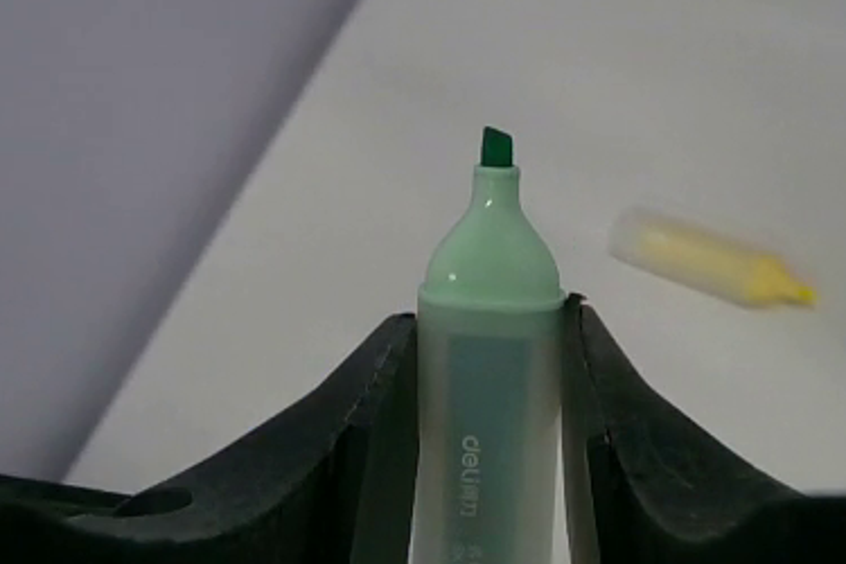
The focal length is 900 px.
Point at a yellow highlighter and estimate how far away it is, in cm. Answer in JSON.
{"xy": [677, 249], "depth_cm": 40.8}
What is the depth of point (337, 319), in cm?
52.2
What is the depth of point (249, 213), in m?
0.609
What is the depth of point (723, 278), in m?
0.390
